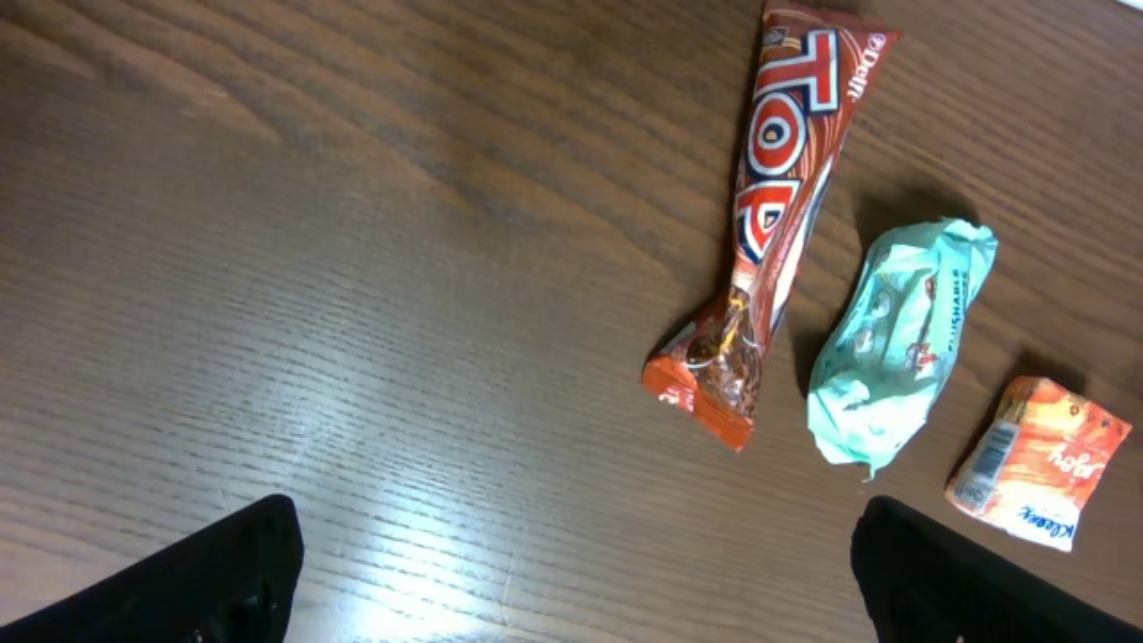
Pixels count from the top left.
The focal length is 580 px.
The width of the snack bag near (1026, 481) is 2 inches.
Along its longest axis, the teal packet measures 4 inches.
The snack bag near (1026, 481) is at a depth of 11 inches.
